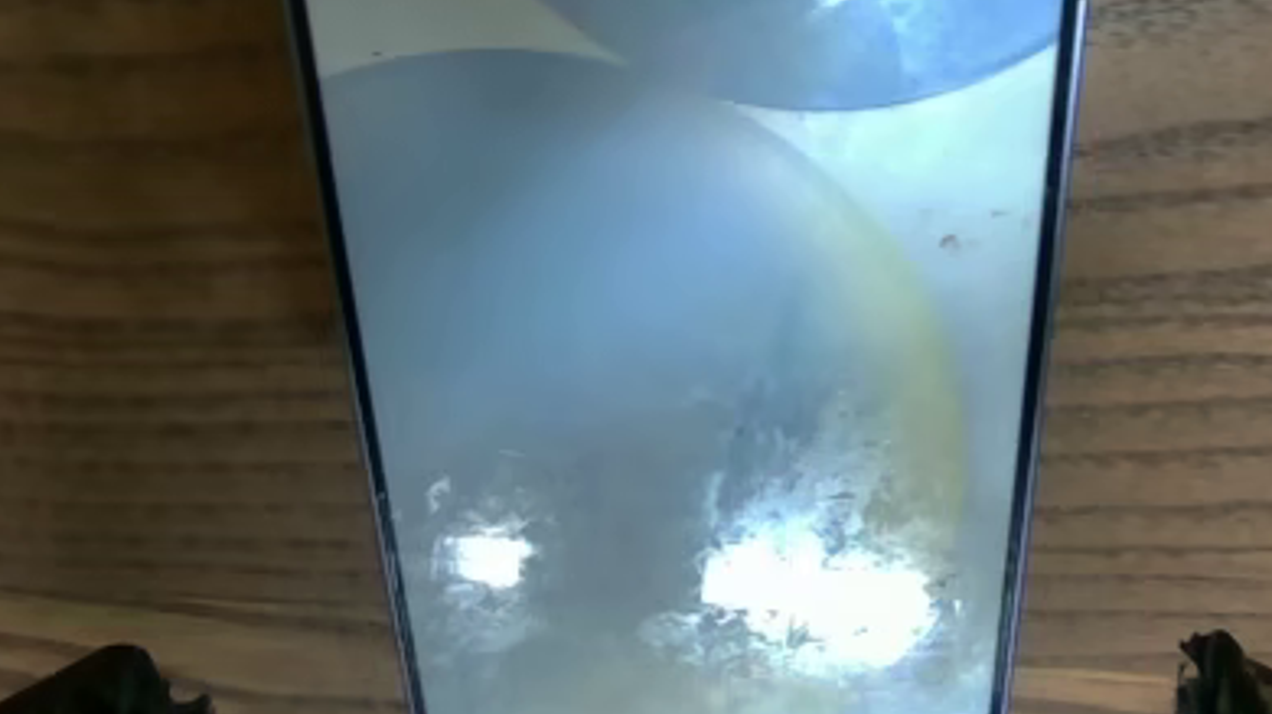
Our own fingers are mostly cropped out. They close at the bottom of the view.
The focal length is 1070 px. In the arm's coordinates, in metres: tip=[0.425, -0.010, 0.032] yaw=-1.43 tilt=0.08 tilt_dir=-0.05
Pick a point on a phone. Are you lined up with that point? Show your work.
Phone: at (693, 83)
Spot straight below the gripper: (673, 529)
Error right in the image ≈ 0.002 m
Error up in the image ≈ 0.050 m
Image right, in the arm's axes = (cos(yaw), sin(yaw)) = (cos(-1.43), sin(-1.43)) = (0.140, -0.990)
Image up, in the arm's axes = (-sin(yaw), cos(yaw)) = (0.990, 0.140)
Move = error right × image right + error up × image up = 0.002 × (0.140, -0.990) + 0.050 × (0.990, 0.140) = (0.050, 0.005) m
Goal = tip + move = (0.425, -0.010) + (0.050, 0.005) = (0.475, -0.005) m
Distance to move = √(0.050² + 0.005²) = 0.050 m
Lined up (within 0.02 m)? 0.050 ≥ 0.02, so no
